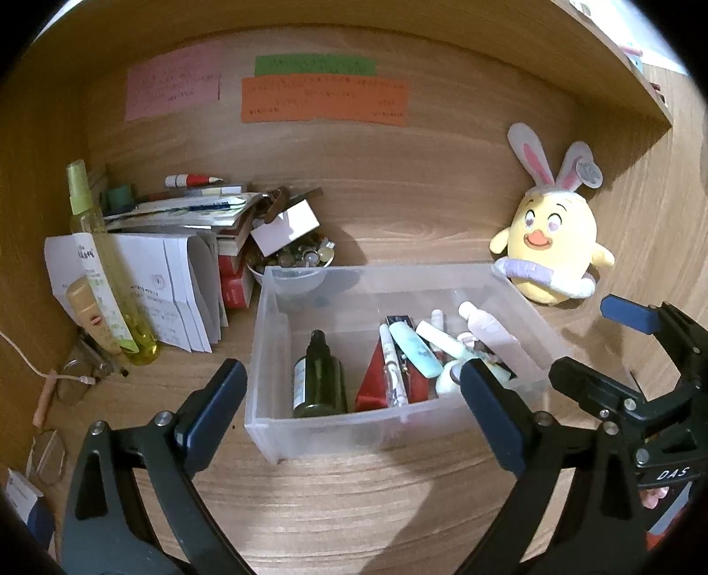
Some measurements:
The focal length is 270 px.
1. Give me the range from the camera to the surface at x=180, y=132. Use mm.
255 mm
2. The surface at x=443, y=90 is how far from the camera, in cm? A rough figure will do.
28 cm
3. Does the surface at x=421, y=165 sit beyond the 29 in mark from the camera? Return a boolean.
false
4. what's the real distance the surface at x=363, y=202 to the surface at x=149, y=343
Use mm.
324 mm
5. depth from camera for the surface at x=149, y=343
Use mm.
231 mm
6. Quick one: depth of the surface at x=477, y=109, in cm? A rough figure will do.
30 cm
